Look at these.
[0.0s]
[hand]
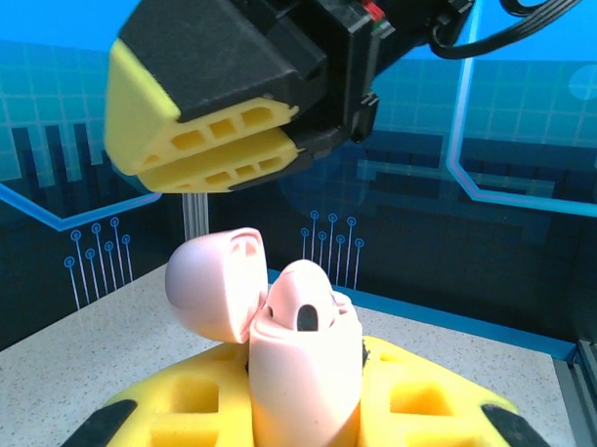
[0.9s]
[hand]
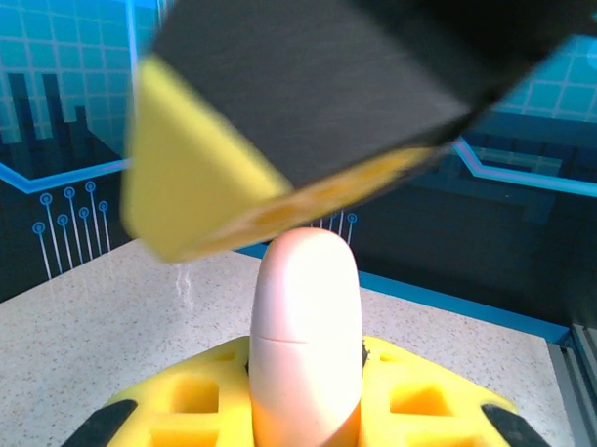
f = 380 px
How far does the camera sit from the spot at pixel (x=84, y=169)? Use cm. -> 59.7 cm
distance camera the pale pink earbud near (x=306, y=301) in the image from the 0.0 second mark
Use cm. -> 6.8 cm
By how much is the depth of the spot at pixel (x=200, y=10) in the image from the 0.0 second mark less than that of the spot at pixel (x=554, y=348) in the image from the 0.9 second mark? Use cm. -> 41.5 cm
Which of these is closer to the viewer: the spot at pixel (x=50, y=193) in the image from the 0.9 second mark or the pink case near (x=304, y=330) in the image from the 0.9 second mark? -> The pink case near (x=304, y=330) in the image from the 0.9 second mark
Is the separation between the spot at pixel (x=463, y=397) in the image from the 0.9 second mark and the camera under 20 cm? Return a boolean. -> True
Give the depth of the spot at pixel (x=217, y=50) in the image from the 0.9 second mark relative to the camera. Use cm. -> 6.1 cm
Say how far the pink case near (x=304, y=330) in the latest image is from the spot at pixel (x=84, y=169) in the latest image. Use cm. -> 63.9 cm
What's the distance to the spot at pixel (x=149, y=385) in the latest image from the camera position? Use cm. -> 7.2 cm
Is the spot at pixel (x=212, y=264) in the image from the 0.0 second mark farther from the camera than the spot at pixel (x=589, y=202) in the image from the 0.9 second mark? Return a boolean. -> False
